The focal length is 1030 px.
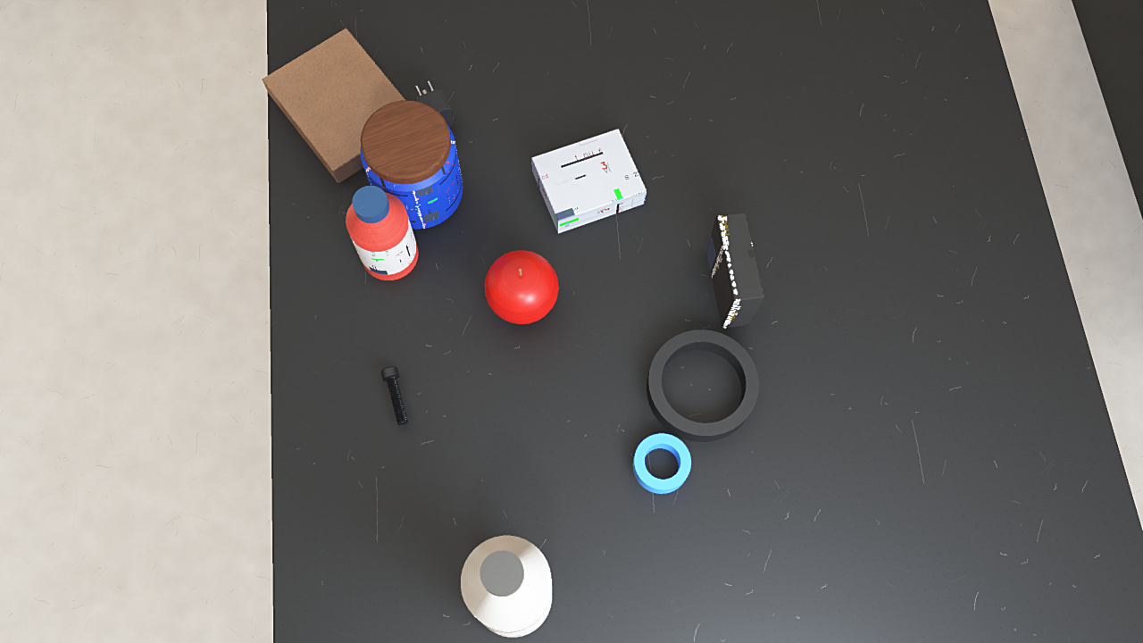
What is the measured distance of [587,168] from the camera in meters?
0.99

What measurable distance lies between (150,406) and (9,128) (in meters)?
0.63

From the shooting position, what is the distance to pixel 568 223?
98.2 centimetres

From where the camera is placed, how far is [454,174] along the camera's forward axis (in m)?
0.95

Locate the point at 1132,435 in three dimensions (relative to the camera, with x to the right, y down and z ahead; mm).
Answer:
(947, 192, 1736)

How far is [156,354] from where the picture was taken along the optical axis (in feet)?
5.78

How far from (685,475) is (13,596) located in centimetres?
125.3

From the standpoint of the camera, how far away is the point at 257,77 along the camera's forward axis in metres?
1.95

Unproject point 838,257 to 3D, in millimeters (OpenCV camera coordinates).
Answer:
(257, -61, 991)

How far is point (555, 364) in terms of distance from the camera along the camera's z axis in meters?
0.95

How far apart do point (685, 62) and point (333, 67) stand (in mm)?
357

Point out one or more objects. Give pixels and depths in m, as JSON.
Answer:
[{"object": "bottle", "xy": [381, 233], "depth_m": 0.895}]

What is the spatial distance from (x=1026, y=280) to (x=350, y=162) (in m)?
0.66

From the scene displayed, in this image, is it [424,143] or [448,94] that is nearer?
[424,143]

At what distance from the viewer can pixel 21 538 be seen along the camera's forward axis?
165.3 cm

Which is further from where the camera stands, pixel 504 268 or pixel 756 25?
pixel 756 25

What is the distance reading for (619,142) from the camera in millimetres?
997

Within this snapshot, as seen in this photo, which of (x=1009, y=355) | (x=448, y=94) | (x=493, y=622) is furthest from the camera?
(x=448, y=94)
